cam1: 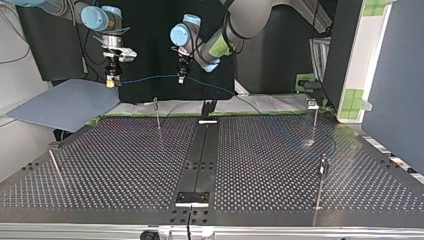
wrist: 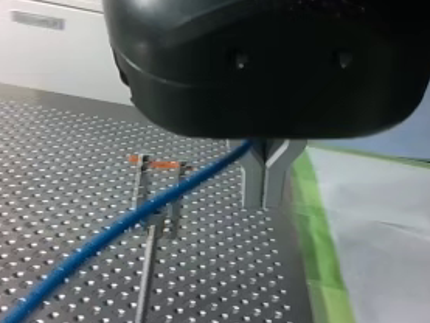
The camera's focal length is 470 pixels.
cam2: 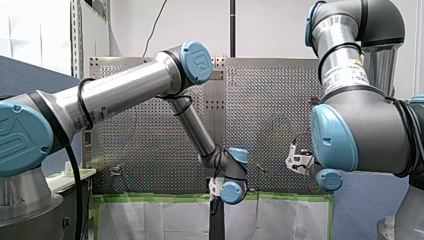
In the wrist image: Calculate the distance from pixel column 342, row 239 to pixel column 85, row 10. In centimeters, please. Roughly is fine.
86 cm
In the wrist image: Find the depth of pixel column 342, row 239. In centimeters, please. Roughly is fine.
55 cm
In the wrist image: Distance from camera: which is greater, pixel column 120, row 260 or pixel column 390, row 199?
pixel column 390, row 199
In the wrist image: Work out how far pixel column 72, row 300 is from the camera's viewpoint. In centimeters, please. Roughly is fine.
40 cm
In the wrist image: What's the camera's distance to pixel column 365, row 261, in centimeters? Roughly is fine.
53 cm
